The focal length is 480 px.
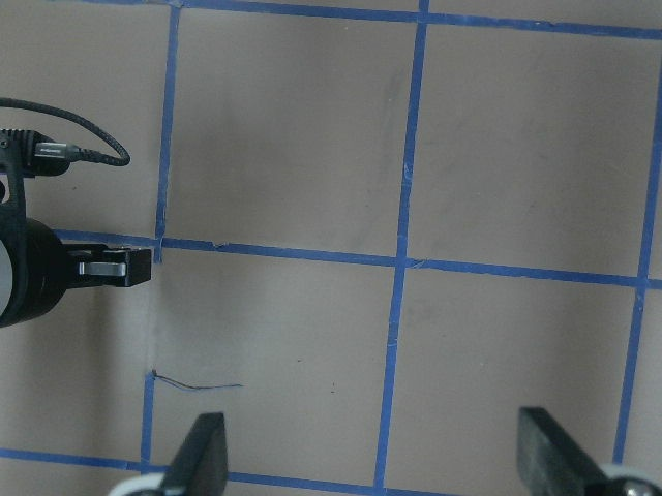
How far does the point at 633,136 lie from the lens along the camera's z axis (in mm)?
465

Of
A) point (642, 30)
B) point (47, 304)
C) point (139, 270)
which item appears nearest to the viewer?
point (47, 304)

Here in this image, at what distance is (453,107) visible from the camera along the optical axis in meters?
0.471

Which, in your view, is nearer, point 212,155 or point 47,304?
point 47,304

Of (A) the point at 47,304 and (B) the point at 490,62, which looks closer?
(A) the point at 47,304

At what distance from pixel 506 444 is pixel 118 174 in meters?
0.485

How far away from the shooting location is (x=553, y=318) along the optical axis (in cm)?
48.0

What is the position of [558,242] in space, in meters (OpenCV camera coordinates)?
(0.220, -0.003, 0.475)

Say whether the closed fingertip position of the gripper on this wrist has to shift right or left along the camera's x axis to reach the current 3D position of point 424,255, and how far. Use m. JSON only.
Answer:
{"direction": "right", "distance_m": 0.077}

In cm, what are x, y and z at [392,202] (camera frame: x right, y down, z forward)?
(5.6, -4.3, 47.9)

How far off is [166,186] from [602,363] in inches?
18.78

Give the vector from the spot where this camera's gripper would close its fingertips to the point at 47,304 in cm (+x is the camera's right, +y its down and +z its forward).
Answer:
(-21.2, -1.9, 17.0)

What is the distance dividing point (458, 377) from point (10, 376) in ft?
1.551

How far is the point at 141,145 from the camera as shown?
1.592 feet

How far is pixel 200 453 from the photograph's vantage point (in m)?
0.120

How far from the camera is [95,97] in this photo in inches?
19.04

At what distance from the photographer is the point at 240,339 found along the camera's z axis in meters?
0.495

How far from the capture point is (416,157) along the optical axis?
475mm

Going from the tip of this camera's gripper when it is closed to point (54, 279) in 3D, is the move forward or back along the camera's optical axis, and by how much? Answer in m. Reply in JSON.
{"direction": "forward", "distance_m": 0.169}

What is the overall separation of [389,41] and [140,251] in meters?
0.305

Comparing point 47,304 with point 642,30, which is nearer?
point 47,304

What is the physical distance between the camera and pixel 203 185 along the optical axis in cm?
48.5

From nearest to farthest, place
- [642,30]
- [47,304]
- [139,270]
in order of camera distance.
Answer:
[47,304], [139,270], [642,30]

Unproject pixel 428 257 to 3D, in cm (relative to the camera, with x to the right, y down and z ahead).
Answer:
(9.2, 1.3, 48.1)

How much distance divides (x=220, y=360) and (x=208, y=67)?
29.8 centimetres

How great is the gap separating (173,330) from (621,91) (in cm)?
50.7

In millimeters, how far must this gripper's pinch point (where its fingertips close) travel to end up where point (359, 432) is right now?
362
